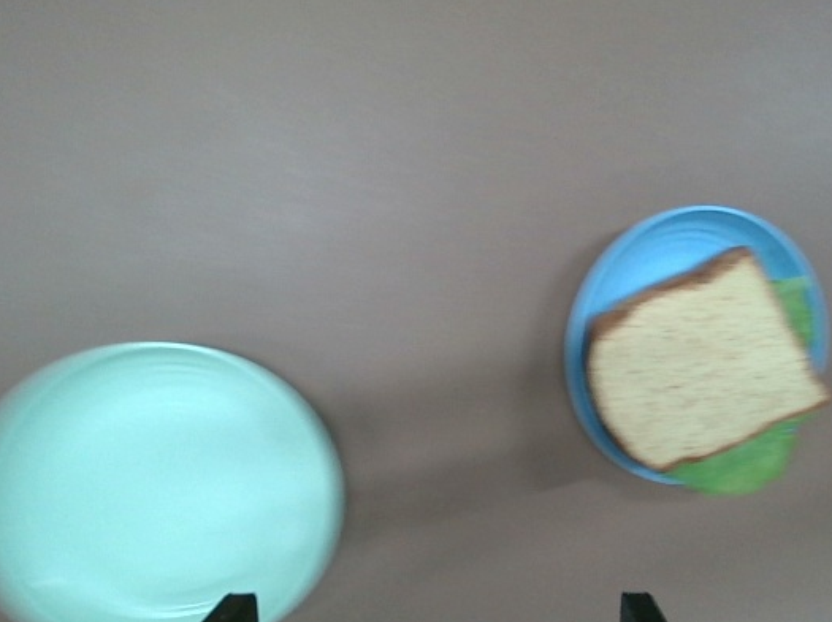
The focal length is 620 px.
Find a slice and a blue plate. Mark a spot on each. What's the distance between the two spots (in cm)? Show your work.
Slice: pixel (699, 363), depth ≈ 43.2 cm
Blue plate: pixel (674, 241), depth ≈ 43.4 cm
Difference in the image plane ≈ 8.8 cm
Depth difference = 43.4 - 43.2 = 0.2 cm
Straight-line distance = √(difference in the image plane² + depth difference²) = √(8.8² + 0.2²) = 8.8 cm
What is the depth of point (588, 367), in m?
0.426
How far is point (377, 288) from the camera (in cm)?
40.1
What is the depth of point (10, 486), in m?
0.357
